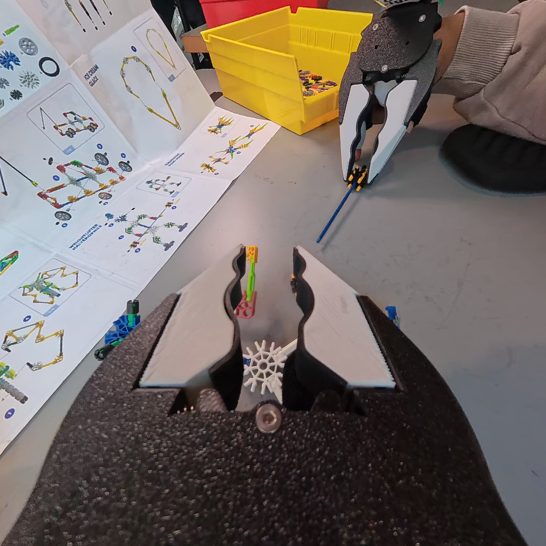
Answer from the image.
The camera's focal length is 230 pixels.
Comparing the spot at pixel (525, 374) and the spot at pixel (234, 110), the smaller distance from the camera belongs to the spot at pixel (525, 374).
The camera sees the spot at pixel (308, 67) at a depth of 0.513 meters.
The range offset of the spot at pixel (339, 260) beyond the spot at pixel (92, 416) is 0.179 meters.
